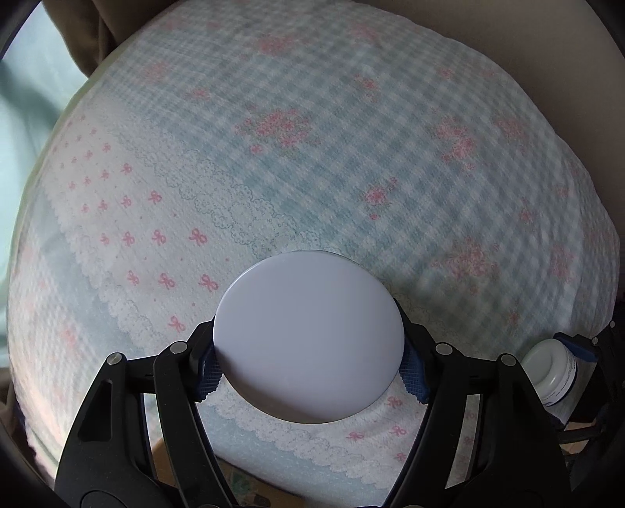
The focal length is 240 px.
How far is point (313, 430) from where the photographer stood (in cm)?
16.0

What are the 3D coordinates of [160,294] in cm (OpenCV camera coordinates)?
(-13.0, 4.7, 17.1)

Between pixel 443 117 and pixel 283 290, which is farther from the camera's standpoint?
pixel 443 117

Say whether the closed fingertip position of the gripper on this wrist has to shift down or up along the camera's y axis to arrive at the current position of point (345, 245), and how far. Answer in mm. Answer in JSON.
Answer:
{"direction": "up", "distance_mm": 30}

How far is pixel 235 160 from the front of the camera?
182 mm

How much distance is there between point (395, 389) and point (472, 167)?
20.3cm

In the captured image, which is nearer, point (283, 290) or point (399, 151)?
point (283, 290)

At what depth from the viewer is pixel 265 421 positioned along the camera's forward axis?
0.161 m

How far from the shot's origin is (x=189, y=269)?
173mm

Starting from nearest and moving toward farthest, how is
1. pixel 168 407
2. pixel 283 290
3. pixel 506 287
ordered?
pixel 168 407 < pixel 283 290 < pixel 506 287

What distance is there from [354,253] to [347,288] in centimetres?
9.4

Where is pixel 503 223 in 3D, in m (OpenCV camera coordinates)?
(0.175, -0.014, 0.170)

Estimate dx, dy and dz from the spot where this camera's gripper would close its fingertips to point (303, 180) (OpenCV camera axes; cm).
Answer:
(-0.7, -7.9, 4.8)

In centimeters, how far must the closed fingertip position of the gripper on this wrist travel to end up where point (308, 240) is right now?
5.6

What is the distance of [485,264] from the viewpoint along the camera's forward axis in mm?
169

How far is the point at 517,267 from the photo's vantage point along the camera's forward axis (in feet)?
0.544

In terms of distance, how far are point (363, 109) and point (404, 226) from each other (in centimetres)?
10.6

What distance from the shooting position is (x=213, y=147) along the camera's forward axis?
7.22 inches

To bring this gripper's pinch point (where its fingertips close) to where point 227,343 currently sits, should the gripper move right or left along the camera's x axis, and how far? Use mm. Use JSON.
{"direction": "left", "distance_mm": 30}

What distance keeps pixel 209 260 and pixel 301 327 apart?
0.406 ft

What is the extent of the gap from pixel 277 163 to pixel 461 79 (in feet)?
0.749

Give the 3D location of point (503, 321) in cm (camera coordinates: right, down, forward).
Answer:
(17.7, 7.7, 16.3)

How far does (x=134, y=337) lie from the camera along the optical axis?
16.5 cm

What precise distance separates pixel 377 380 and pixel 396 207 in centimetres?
13.3

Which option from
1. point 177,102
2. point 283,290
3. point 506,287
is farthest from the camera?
point 177,102

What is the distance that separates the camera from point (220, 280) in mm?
172

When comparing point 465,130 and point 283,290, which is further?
point 465,130
